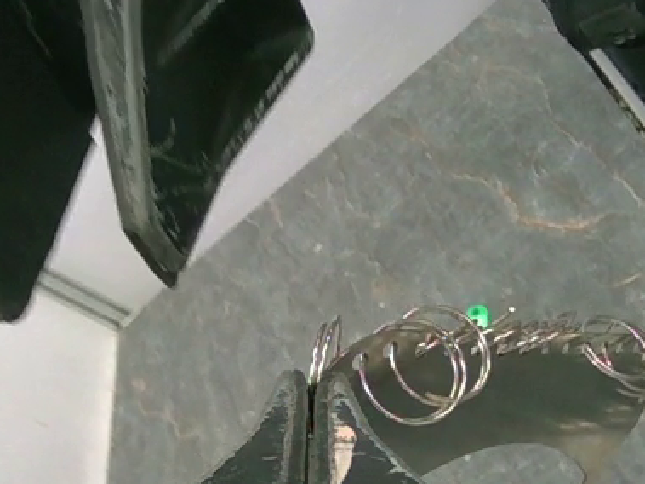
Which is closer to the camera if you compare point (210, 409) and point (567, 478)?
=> point (567, 478)
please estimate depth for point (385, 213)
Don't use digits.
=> thirty inches
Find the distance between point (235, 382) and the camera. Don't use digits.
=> thirty-one inches
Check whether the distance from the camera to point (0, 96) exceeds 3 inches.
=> yes
